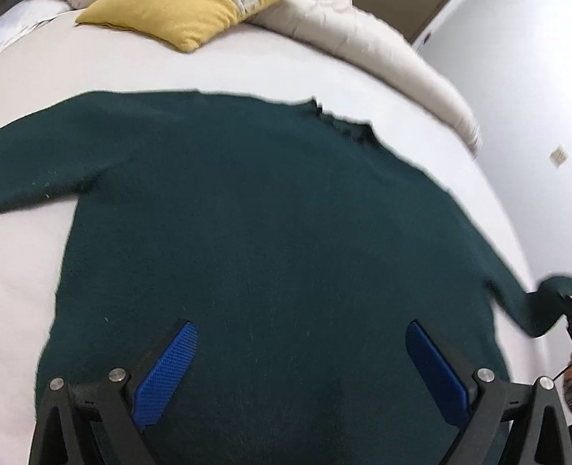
Question: Identify the one closer to the camera: the rolled beige duvet at (367, 41) or the dark green sweater at (259, 225).
Answer: dark green sweater

Question: From the viewpoint of this shot, is the spot at (356, 125) under 50 cm away?
Answer: Yes

Question: i need the depth for the spot at (179, 203)
[cm] Round it. Just the number.
Answer: 17

Question: Estimate the distance that separates the dark green sweater at (259, 225) and the rolled beige duvet at (367, 41). [cm] Round it. Just the number.
Answer: 67

Question: Say the depth of the spot at (279, 156). [cm] Round it. Just the number.
Answer: 23

